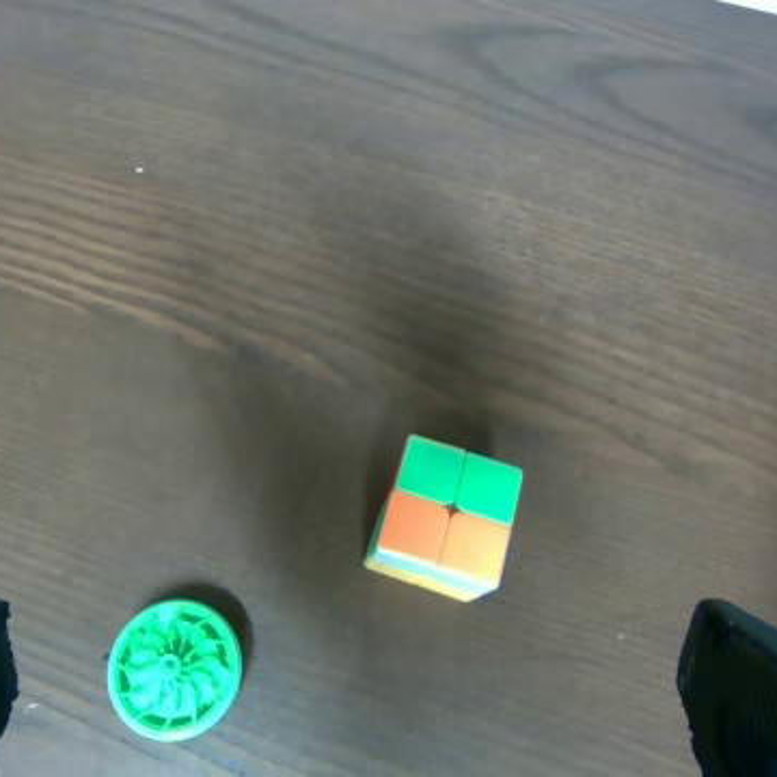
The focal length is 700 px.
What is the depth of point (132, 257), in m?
0.368
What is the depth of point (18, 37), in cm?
42.2
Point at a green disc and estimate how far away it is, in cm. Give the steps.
Position in the image: (175, 650)
Edges: (108, 671), (240, 671)
Size in pixels = 240 - 108 = 132 px
True size ~ 5.1 cm
Distance = focal length * true size / size in pixels = 700 * 5.1 / 132 = 27.0 cm
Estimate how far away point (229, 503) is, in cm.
32.2
